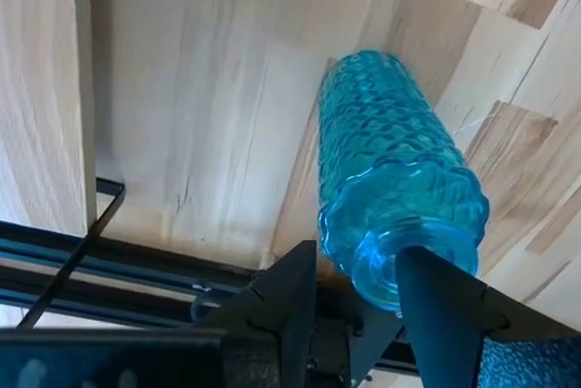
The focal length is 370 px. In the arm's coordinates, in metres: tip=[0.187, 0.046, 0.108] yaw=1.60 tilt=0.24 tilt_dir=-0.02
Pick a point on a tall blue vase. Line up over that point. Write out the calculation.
Tall blue vase: pixel (399, 214)
Spot straight below the gripper: (361, 257)
Gap right in the image ≈ 0.009 m
Gap up in the image ≈ 0.019 m
Image right, in the arm's axes = (cos(yaw), sin(yaw)) = (cos(1.60), sin(1.60)) = (-0.029, 1.000)
Image up, in the arm's axes = (-sin(yaw), cos(yaw)) = (-1.000, -0.029)
Move = gap right × image right + gap up × image up = 0.009 × (-0.029, 1.000) + 0.019 × (-1.000, -0.029) = (-0.019, 0.008) m
Target = tip + move = (0.187, 0.046) + (-0.019, 0.008) = (0.168, 0.054) m
Distance to move = √((-0.019)² + 0.008²) = 0.021 m
Lined up before moving (within 0.02 m)? 0.021 ≥ 0.02, so no
